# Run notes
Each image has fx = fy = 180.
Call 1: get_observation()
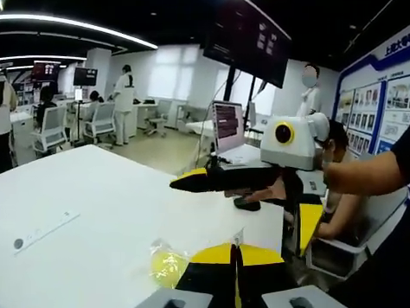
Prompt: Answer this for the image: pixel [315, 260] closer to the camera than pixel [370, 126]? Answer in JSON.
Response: {"answer": true}

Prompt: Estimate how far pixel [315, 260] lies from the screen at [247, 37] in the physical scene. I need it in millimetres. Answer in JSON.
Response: {"answer_mm": 1156}

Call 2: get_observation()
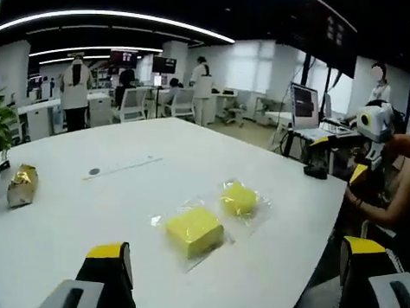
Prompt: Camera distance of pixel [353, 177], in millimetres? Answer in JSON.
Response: {"answer_mm": 231}

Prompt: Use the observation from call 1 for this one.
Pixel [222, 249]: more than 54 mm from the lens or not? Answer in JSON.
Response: {"answer": true}

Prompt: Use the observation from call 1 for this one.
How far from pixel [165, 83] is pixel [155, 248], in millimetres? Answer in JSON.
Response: {"answer_mm": 5439}

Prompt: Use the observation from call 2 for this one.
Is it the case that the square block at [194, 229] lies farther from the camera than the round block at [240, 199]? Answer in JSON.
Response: {"answer": false}

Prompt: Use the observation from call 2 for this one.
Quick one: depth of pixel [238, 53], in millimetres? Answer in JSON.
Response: {"answer_mm": 5217}

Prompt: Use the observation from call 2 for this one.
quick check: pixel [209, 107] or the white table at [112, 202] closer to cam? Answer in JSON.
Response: {"answer": "white table at [112, 202]"}

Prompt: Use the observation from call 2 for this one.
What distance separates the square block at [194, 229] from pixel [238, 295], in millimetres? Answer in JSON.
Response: {"answer_mm": 133}

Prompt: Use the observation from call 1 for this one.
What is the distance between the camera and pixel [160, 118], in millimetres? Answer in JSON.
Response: {"answer_mm": 4545}

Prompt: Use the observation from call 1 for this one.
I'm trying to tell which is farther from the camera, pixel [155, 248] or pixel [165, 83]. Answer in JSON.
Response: {"answer": "pixel [165, 83]"}

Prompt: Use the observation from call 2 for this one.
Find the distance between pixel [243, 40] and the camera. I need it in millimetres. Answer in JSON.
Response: {"answer_mm": 4997}

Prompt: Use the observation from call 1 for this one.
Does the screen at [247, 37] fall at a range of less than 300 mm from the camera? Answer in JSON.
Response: {"answer": false}

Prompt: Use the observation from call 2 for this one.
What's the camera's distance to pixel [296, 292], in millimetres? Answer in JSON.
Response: {"answer_mm": 203}

